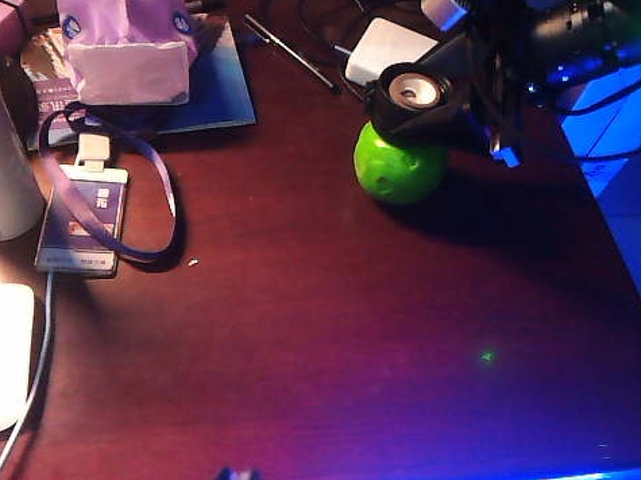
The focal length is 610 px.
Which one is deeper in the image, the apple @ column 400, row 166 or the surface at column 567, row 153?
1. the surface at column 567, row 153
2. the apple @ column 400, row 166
1. the surface at column 567, row 153
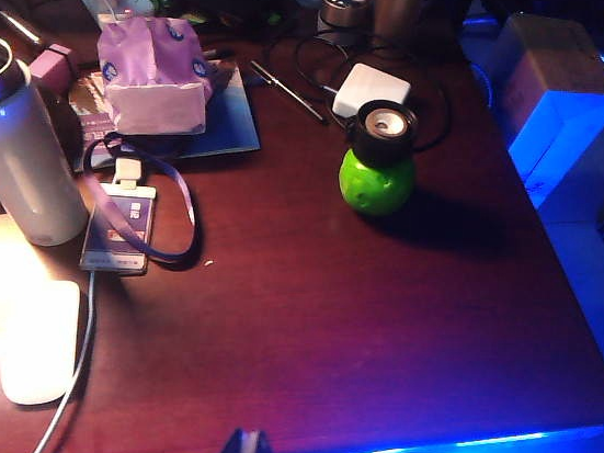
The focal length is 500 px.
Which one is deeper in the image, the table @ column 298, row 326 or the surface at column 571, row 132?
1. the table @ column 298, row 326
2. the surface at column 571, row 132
2. the surface at column 571, row 132
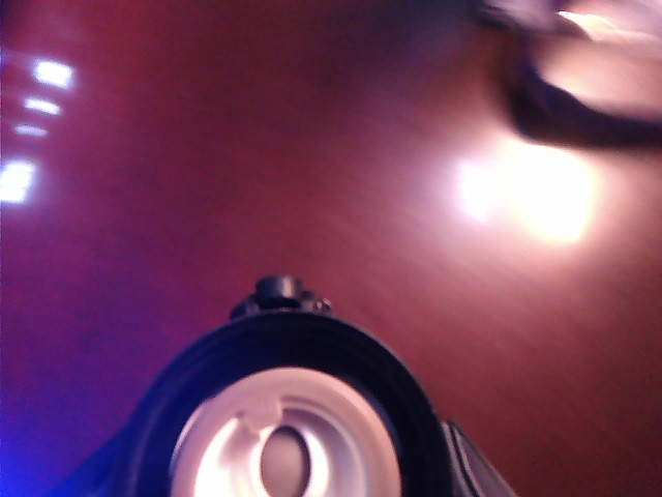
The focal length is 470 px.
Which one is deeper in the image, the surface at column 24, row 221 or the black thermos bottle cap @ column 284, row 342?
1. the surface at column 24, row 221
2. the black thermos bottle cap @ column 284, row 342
1. the surface at column 24, row 221
